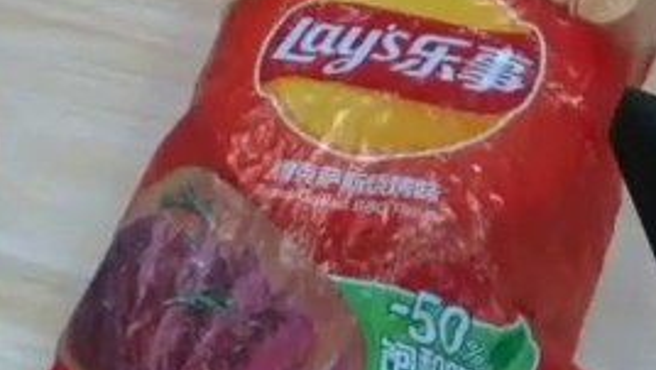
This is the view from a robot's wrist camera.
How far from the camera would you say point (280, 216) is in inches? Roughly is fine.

8 inches

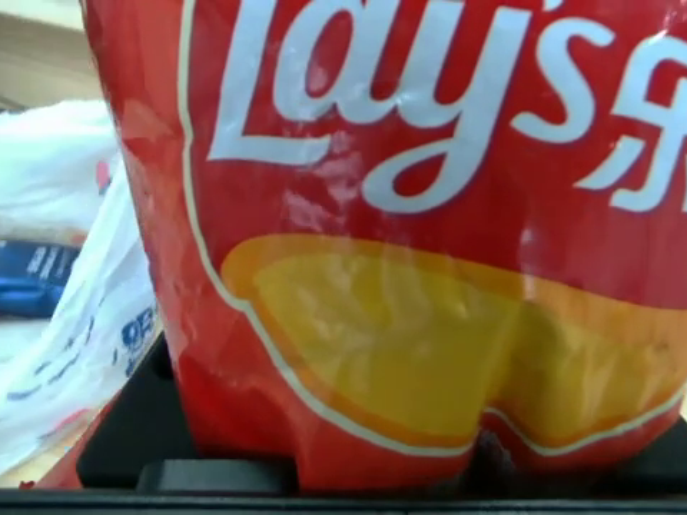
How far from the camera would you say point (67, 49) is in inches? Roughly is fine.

20 inches

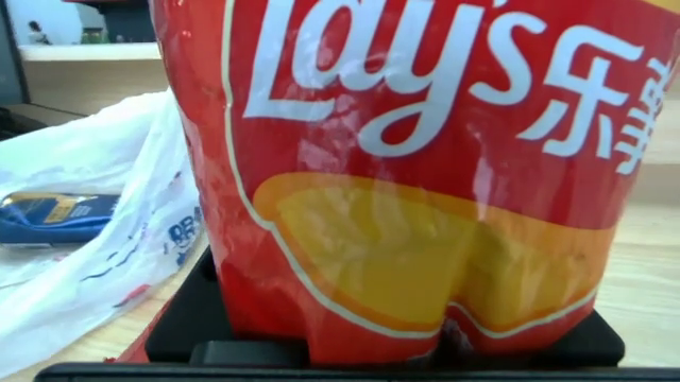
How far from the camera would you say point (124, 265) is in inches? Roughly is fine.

10 inches

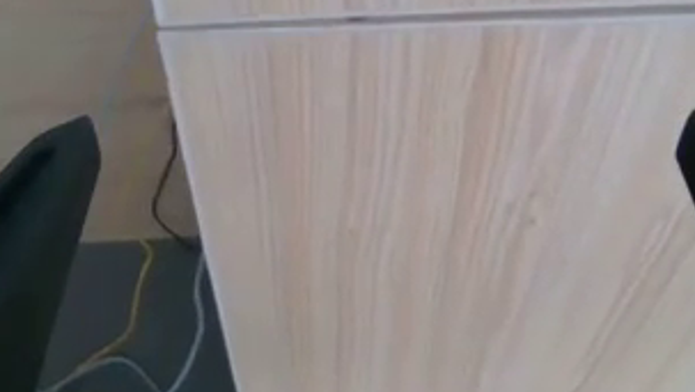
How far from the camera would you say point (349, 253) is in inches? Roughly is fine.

21 inches

